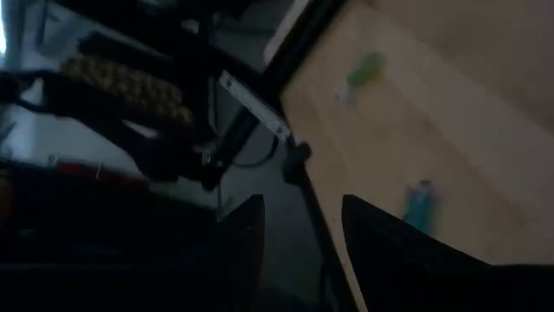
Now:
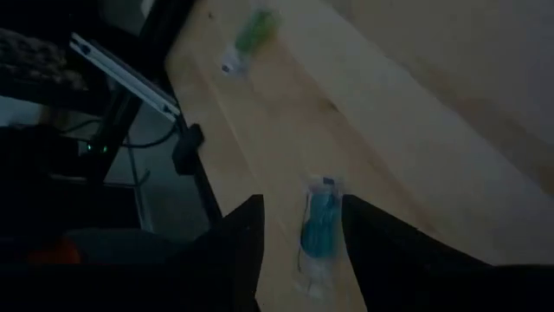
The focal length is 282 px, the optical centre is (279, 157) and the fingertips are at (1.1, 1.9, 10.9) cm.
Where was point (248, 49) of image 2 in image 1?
[358, 84]
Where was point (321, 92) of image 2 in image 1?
[421, 114]
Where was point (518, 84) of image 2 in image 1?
out of view
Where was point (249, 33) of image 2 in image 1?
[358, 72]
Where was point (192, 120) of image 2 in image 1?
[301, 140]
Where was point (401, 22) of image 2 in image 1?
[495, 59]
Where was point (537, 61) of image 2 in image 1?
out of view
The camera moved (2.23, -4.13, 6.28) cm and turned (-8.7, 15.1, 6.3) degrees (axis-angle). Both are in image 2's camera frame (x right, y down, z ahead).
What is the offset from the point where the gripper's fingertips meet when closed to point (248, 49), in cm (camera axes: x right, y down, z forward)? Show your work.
Same point in image 1: (358, 84)
Lens distortion: small
With the camera's turn undone = (358, 84) rotated by (8.7, -15.1, -6.3) degrees = (273, 35)
Disparity in x = 273 − 248 = 25 px
Pixels from centre = 273 − 279 = -6 px
Depth = (focal length × move right − pixels from centre × move ahead) ÷ disparity = (282 × 2.23 − (-6) × 6.28) ÷ 25 = (628.86 − (-37.68)) ÷ 25 = 666.54 ÷ 25 = 26.7 cm
Right of the camera = (x − centre x) × depth ÷ focal length = (248 − 279) × 26.7 ÷ 282 = -2.9 cm
Down from the camera = (y − centre y) × depth ÷ focal length = (49 − 157) × 26.7 ÷ 282 = -10.2 cm
Offset = (right, down, depth) − fingertips = (-2.9, -10.2, 26.7) − (1.1, 1.9, 10.9) = (-4.0, -12.1, 15.8) cm
Would the fingertips close on that exact spot? no
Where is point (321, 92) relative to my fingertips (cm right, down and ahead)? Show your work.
Same point in image 1: (421, 114)
Lens distortion: small
With the camera's turn undone = (421, 114) rotated by (8.7, -15.1, -6.3) degrees = (333, 64)
Disparity in y = 64 − 92 = -28 px
Pixels from centre = 64 − 157 = -93 px
Depth = (focal length × move down − pixels from centre × move ahead) ÷ disparity = (282 × (-4.13) − (-93) × 6.28) ÷ (-28) = (-1164.66 − (-584.04)) ÷ (-28) = -580.62 ÷ (-28) = 20.7 cm
Right of the camera = (x − centre x) × depth ÷ focal length = (321 − 279) × 20.7 ÷ 282 = 3.1 cm
Down from the camera = (y − centre y) × depth ÷ focal length = (92 − 157) × 20.7 ÷ 282 = -4.8 cm
Offset = (right, down, depth) − fingertips = (3.1, -4.8, 20.7) − (1.1, 1.9, 10.9) = (2.0, -6.7, 9.8) cm
Would the fingertips close on that exact spot? no
